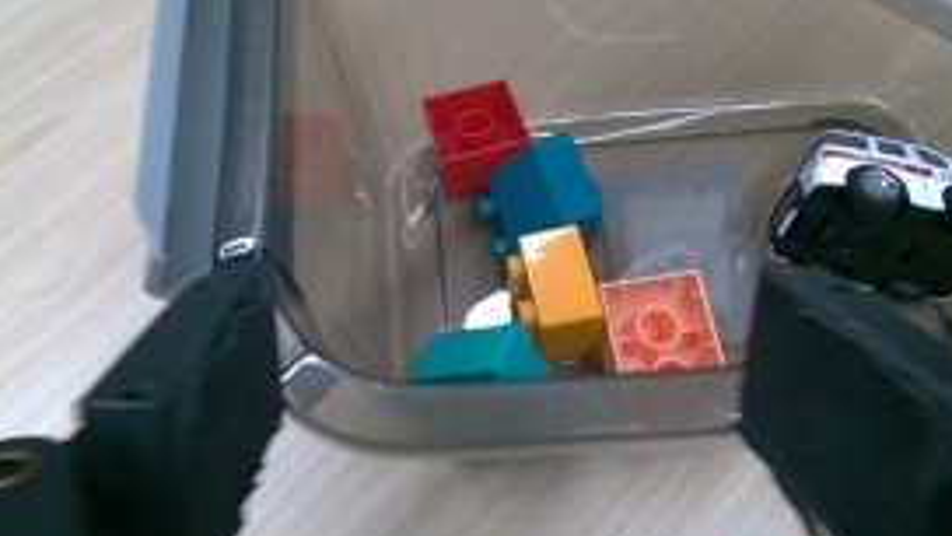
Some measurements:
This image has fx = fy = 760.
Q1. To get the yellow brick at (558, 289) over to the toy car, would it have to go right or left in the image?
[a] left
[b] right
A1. b

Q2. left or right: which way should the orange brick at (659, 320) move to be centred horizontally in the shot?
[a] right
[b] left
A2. b

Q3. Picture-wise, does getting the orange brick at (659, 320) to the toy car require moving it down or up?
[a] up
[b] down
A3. a

